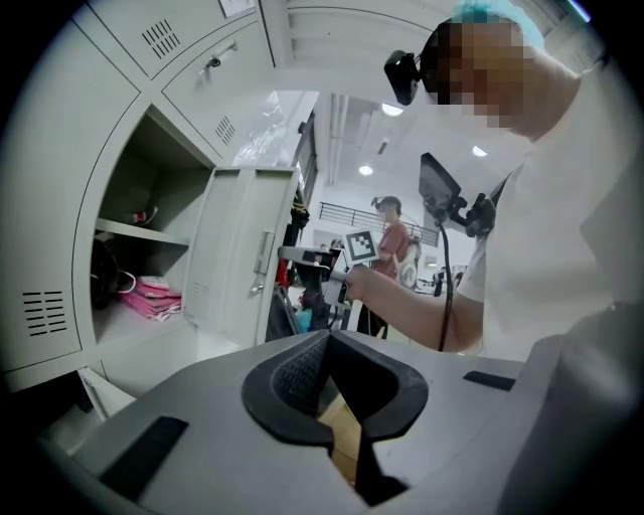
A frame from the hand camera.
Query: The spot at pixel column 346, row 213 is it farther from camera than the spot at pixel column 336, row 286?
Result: yes
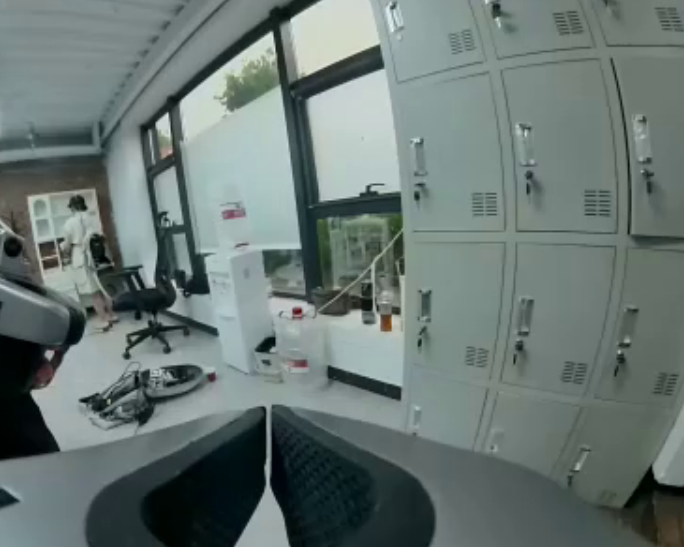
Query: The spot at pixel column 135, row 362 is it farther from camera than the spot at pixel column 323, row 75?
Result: yes
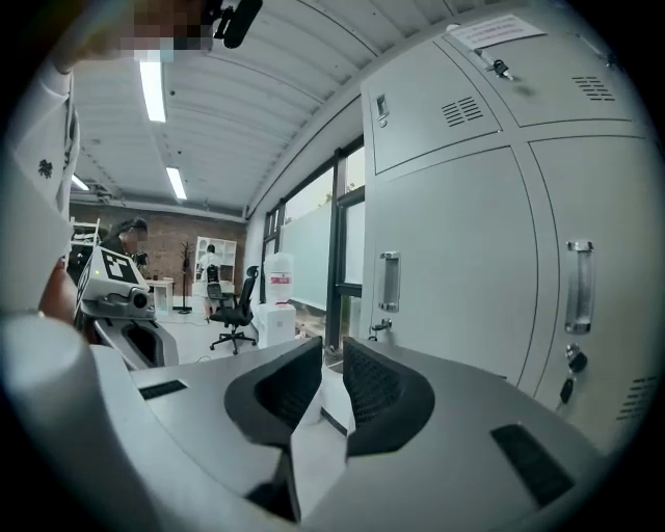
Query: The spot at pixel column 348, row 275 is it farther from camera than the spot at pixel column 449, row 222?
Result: yes
